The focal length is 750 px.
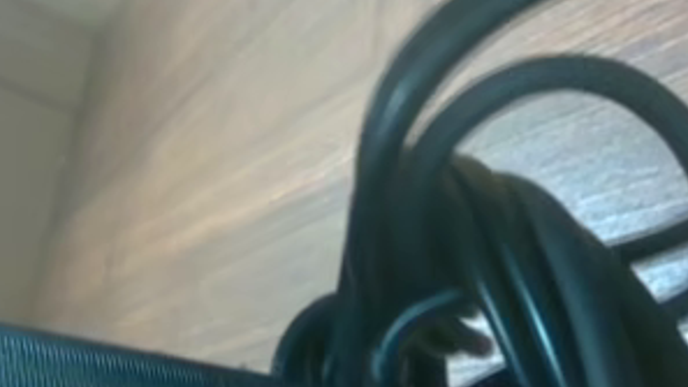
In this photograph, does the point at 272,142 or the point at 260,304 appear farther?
the point at 272,142

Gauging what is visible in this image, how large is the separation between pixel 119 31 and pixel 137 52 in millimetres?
116

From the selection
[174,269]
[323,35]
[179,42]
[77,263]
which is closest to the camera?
[323,35]

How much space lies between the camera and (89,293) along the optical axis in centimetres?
66.2

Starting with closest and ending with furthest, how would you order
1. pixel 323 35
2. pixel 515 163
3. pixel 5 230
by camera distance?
pixel 515 163 < pixel 323 35 < pixel 5 230

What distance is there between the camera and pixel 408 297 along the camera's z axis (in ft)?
0.309

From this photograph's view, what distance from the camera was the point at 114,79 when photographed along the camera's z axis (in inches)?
31.99

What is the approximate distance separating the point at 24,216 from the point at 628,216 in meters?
0.768

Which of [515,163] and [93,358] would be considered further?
[515,163]

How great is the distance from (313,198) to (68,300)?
428mm

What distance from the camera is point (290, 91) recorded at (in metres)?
0.436

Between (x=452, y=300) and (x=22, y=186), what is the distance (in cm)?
85.1

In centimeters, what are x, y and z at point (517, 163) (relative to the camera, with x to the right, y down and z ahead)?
(6.1, -1.1, 26.3)

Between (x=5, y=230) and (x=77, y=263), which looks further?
(x=5, y=230)

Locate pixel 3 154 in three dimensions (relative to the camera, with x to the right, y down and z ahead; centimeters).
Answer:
(-38.7, -4.5, 85.7)

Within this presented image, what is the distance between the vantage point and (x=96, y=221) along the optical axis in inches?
28.20

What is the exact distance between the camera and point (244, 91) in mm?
495

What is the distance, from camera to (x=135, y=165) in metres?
0.656

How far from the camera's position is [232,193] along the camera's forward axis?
0.466m

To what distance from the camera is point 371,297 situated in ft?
0.312

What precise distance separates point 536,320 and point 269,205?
34.0cm

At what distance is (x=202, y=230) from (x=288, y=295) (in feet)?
0.444

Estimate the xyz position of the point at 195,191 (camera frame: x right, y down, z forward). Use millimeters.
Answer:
(-101, -2, 517)
